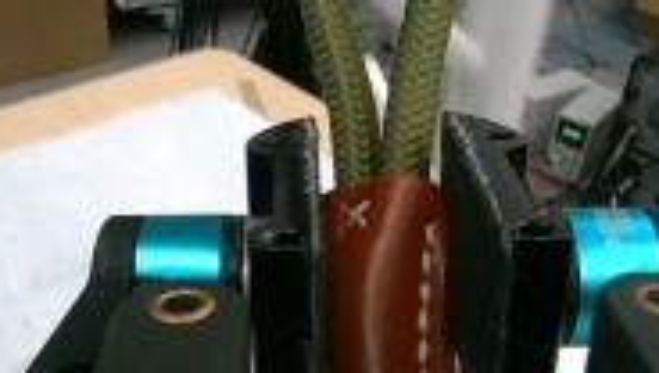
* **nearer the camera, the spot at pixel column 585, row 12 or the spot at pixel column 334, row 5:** The spot at pixel column 334, row 5
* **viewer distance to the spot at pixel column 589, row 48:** 2.4 metres
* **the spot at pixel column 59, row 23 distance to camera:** 1.9 metres
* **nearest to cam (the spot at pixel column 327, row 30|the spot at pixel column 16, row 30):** The spot at pixel column 327, row 30
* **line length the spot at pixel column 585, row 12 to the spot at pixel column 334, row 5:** 2.8 metres
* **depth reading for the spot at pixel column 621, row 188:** 1.6 metres
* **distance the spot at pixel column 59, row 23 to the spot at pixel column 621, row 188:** 1.4 metres
